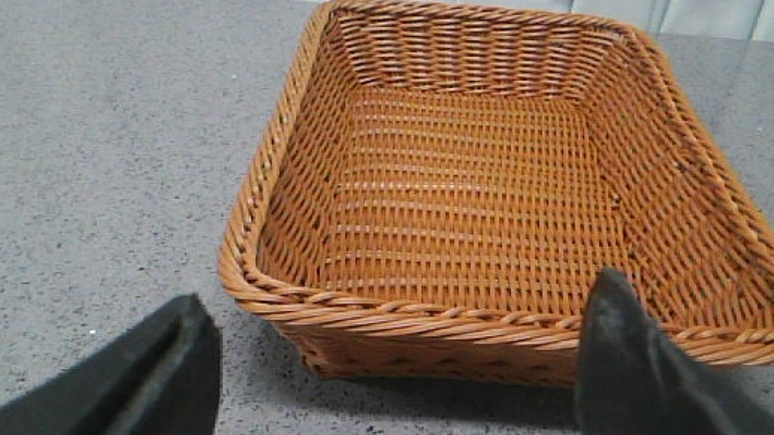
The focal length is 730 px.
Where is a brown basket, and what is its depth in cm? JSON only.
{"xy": [502, 178], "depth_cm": 46.1}
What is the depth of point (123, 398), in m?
0.082
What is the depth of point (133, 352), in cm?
8.8
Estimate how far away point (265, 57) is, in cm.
60.4
